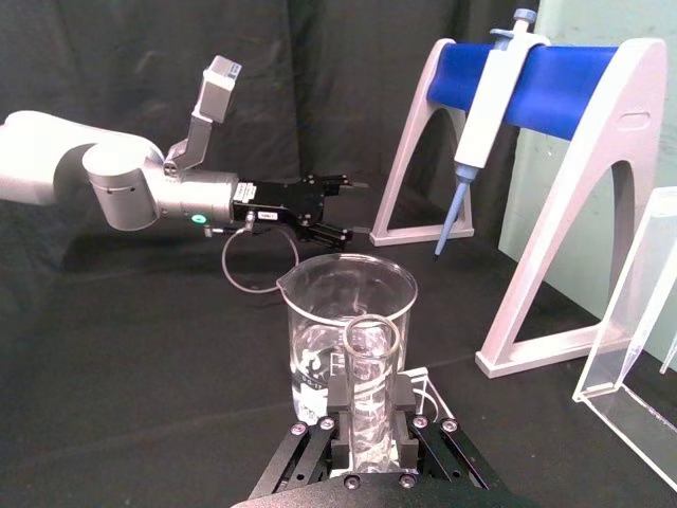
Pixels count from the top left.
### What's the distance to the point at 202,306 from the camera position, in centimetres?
Roughly 47.3 cm.

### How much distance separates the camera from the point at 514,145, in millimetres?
Roughly 890 mm.

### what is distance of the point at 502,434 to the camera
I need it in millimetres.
The camera is 324 mm from the point at 502,434.

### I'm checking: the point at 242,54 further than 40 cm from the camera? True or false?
true

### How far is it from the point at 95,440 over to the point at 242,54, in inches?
Estimated: 27.0 in.

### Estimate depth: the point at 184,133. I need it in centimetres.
Around 80.9 cm.

